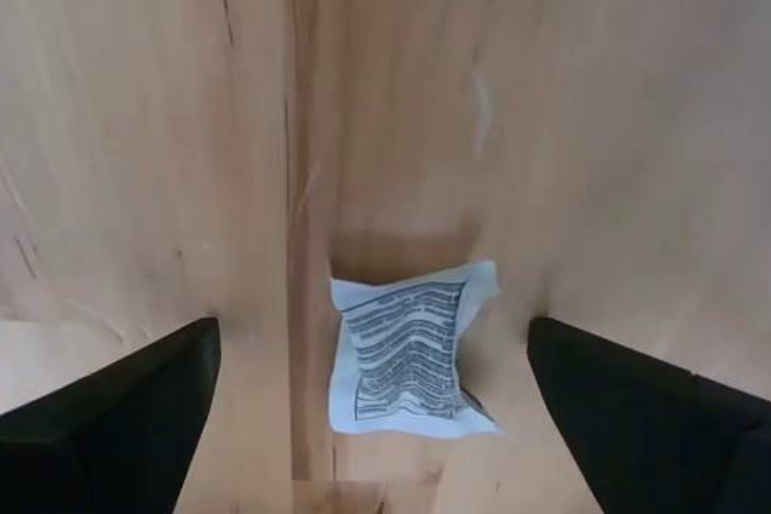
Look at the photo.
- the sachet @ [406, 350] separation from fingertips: 0.7cm
